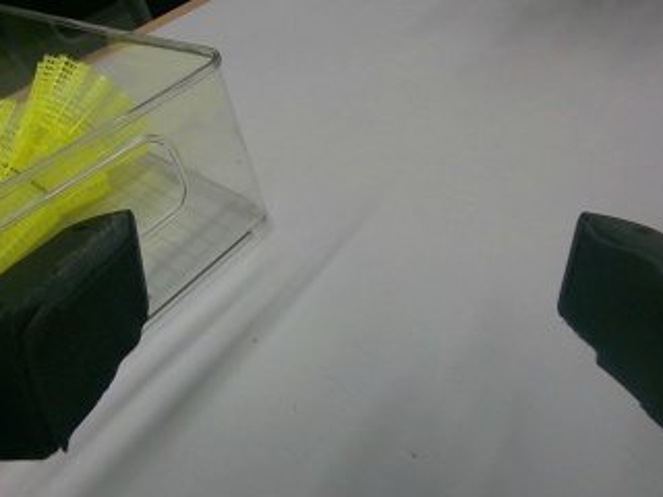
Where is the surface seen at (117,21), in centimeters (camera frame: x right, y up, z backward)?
(-80.6, 85.2, -166.0)

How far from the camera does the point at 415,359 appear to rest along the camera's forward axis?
0.495 feet

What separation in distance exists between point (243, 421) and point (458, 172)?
0.146 m

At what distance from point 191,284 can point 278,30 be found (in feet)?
0.934

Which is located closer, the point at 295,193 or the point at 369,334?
the point at 369,334

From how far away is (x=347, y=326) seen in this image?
16.5 centimetres

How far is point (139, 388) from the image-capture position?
0.160 m

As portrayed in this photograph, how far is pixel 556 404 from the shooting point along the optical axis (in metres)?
0.134

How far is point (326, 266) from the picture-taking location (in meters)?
0.187

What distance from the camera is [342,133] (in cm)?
25.5

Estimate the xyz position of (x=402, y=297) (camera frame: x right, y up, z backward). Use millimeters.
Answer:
(27, -18, -170)

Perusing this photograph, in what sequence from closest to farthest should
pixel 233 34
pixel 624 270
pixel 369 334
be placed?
pixel 624 270 < pixel 369 334 < pixel 233 34

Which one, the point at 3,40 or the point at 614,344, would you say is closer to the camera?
the point at 614,344

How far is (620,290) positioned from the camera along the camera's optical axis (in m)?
0.073

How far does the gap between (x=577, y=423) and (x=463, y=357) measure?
36mm

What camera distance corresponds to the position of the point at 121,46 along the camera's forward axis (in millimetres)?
196

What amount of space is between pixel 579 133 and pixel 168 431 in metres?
0.223
